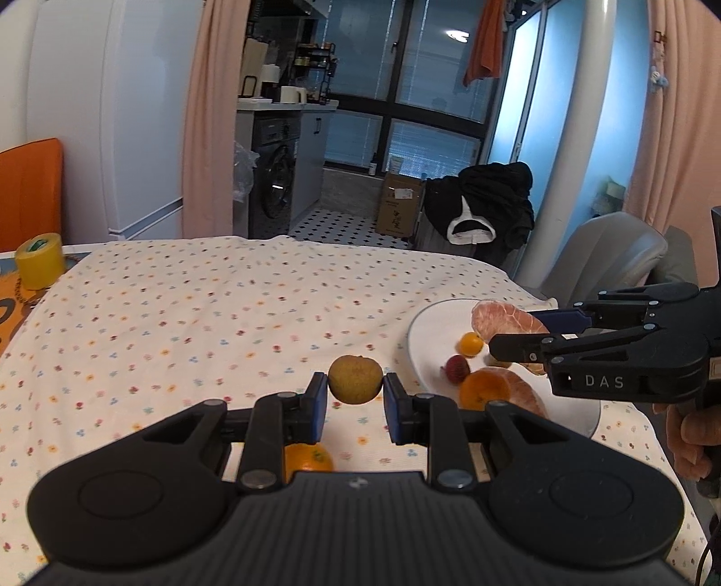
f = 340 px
is the spot at pixel (643, 273) further away than 10 inches from cam
(Y/N)
Y
Farther one, the spot at pixel (342, 78) or the spot at pixel (453, 194)?
The spot at pixel (342, 78) lies farther out.
How far do you reckon the spot at pixel (453, 194) is from the spot at pixel (479, 220)?
Looks like 5.3 inches.
distance from the spot at pixel (253, 274) to the spot at pixel (342, 78)?
Somewhere around 103.7 inches.
Please identify which of the spot at pixel (253, 274) and the spot at pixel (479, 220) is nearest the camera.
Going with the spot at pixel (253, 274).
Estimate depth: the spot at pixel (190, 61).
I'd estimate 30.4 inches.
Depth to the spot at pixel (263, 276), please.
Looks like 16.0 inches.
